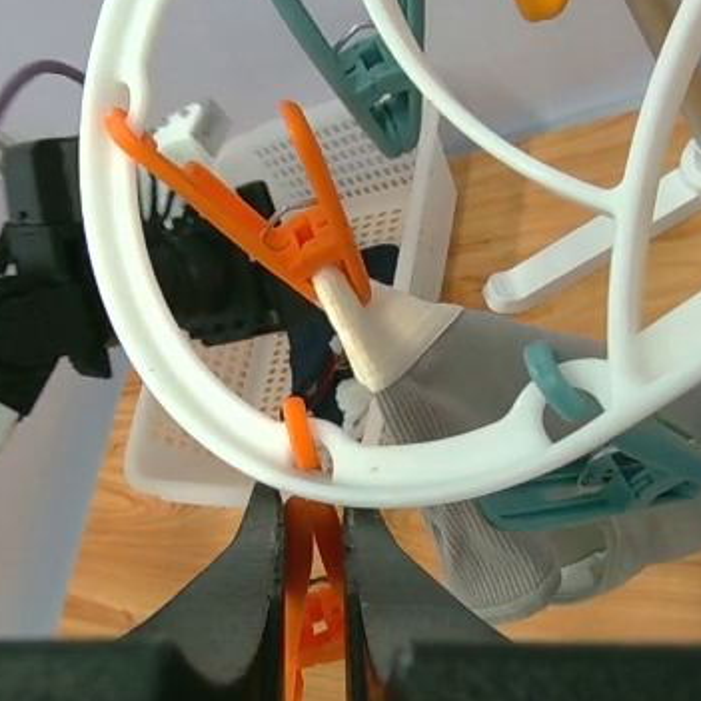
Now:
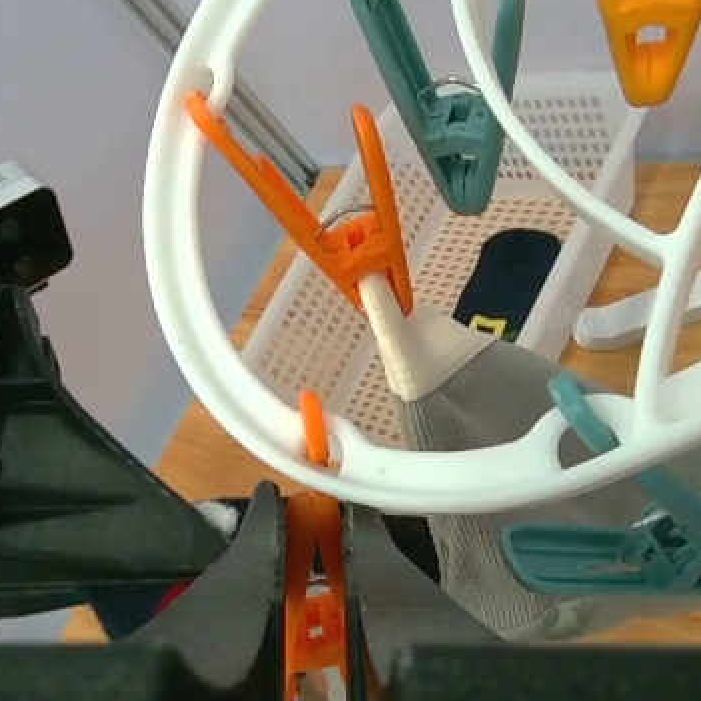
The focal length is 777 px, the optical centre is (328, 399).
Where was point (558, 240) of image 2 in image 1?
[395, 246]
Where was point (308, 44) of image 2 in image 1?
hidden
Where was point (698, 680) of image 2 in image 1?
on the gripper
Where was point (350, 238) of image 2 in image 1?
moved
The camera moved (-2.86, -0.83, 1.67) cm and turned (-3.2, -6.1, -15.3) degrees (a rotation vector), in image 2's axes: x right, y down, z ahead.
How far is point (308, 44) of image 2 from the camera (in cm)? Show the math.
In image 1: hidden, so can't triangulate
Estimated depth ≈ 75.9 cm
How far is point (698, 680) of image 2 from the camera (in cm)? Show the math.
In image 1: it moves with the camera, so can't triangulate
Estimated depth ≈ 3.4 cm
